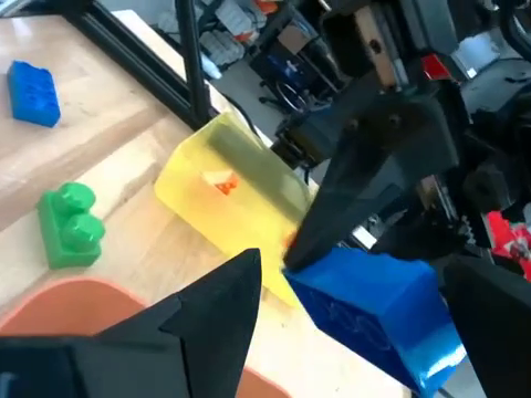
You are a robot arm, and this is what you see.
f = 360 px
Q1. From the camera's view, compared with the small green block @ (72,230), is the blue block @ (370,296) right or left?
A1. right

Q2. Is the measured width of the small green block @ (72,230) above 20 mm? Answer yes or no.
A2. yes

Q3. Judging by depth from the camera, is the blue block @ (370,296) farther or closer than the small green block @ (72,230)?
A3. closer

